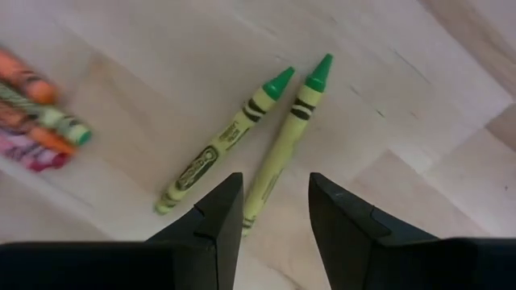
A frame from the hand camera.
Q1. Which way should the green crayon at (52, 119) slide to reach the farther side edge of the photo, right or left?
A1. Right.

Q2. Suppose the green crayon at (52, 119) stays put and the yellow-green crayon at (312, 89) gets nudged toward it. Seen from the camera, does the yellow-green crayon at (312, 89) slide right or left?
A2. Left.

Q3. In a copy of this image mirrored left-to-right, is the orange crayon at (18, 76) to the right or left of the yellow-green crayon at (312, 89)?
A3. Right.

